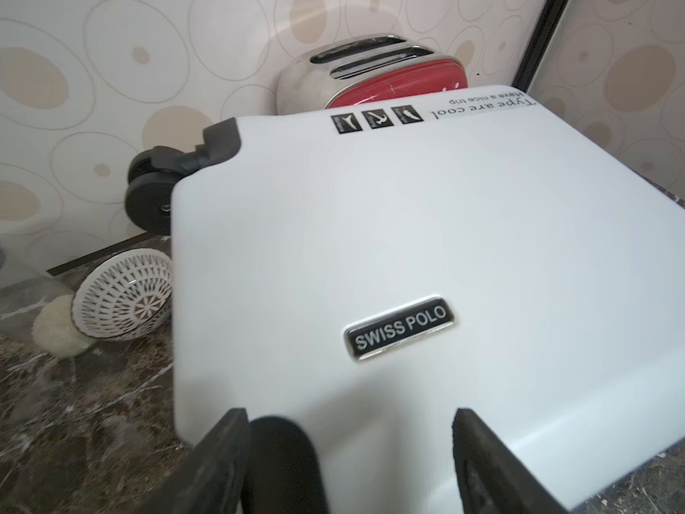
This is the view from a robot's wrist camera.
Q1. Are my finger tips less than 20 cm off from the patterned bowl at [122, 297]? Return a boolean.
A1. False

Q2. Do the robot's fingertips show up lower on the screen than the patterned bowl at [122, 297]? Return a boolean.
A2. True

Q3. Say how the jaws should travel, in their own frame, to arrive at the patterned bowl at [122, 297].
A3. Left: 29.3 cm, down: 12.2 cm, forward: 24.9 cm

